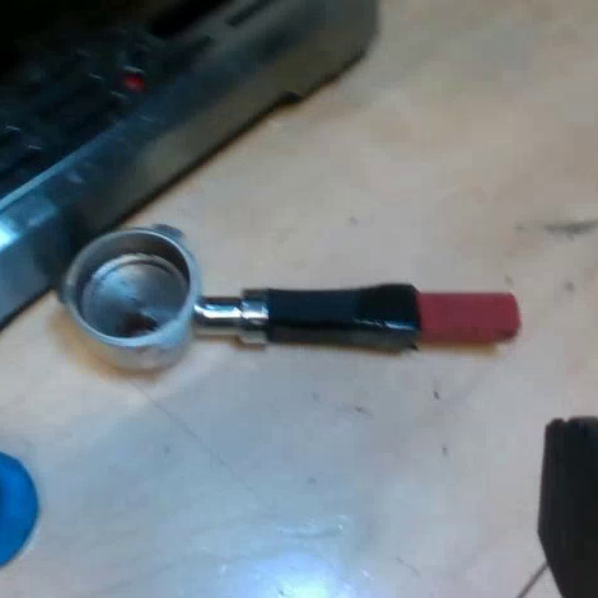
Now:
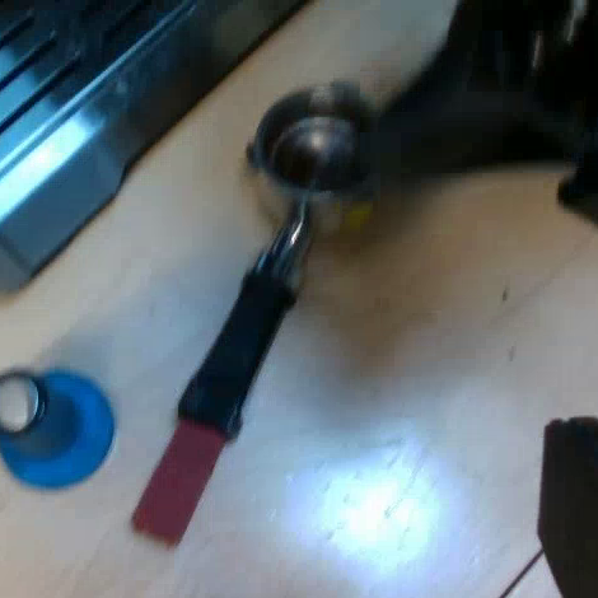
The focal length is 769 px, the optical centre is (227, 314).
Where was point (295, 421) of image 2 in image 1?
[230, 511]
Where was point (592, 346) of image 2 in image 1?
[520, 443]
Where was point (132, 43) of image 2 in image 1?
[86, 139]
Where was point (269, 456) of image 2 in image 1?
[201, 546]
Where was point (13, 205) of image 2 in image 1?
out of view
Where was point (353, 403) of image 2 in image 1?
[288, 494]
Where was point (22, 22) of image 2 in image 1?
out of view
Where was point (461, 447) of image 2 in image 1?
[397, 540]
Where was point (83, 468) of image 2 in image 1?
[0, 554]
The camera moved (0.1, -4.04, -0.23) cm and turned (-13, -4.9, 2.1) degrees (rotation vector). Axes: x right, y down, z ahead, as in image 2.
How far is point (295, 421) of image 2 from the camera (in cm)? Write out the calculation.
Same point in image 1: (230, 511)
Lens distortion: small
Corrected for the turn = (230, 511) rotated by (13, 4.9, -2.1) degrees = (299, 331)
Disparity in y = 331 - 421 = -90 px
Pixels from centre = 331 - 314 = 17 px
Depth = (focal length * move down - pixels from centre * move ahead) / disparity = (769 * (-4.04) - 17 * (-0.23)) / (-90) = (-3106.76 - (-3.91)) / (-90) = -3102.85 / (-90) = 34.5 cm
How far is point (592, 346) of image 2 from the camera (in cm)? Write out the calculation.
Same point in image 1: (520, 443)
Lens distortion: small
Corrected for the turn = (520, 443) rotated by (13, 4.9, -2.1) degrees = (596, 256)
Disparity in y = 256 - 346 = -90 px
Pixels from centre = 256 - 314 = -58 px
Depth = (focal length * move down - pixels from centre * move ahead) / disparity = (769 * (-4.04) - (-58) * (-0.23)) / (-90) = (-3106.76 - 13.34) / (-90) = -3120.1 / (-90) = 34.7 cm
